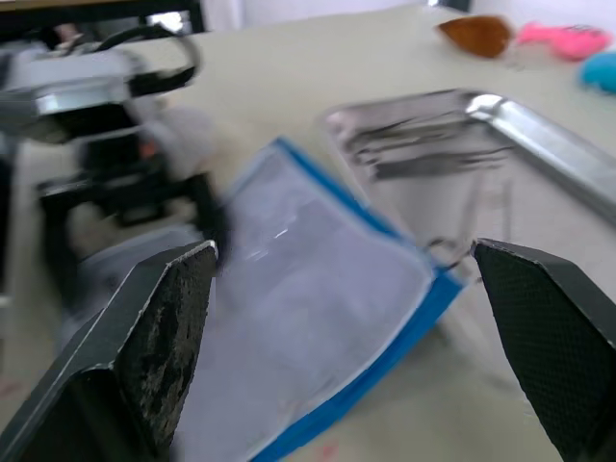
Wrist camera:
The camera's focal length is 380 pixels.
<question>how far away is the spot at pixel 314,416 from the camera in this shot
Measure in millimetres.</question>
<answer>162 millimetres</answer>
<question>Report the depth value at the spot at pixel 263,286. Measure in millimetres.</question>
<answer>217 millimetres</answer>
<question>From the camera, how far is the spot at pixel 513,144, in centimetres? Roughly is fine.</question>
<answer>36 centimetres</answer>
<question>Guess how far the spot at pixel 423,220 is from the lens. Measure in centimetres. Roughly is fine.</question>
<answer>27 centimetres</answer>
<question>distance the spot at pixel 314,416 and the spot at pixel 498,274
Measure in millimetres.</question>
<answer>110 millimetres</answer>
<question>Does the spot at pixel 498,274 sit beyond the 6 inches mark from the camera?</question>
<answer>No</answer>
